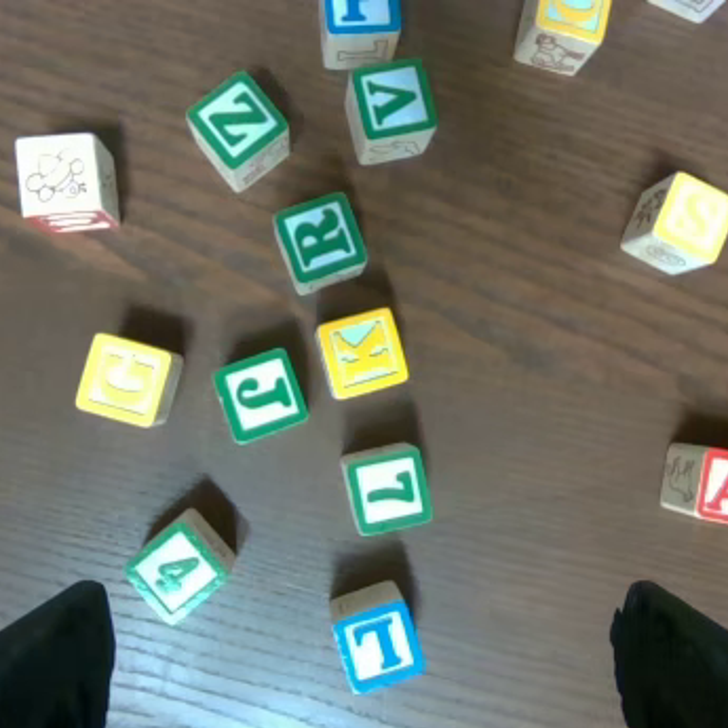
Which half of the frame is the better place to drop a tool that must not touch the block at (239,127), left or right?
Right.
Putting the blue-edged cube at (370,612) and the block at (239,127) in a lunchbox without changing their sideways order in the image, on which side does the blue-edged cube at (370,612) end up: left or right?
Right.
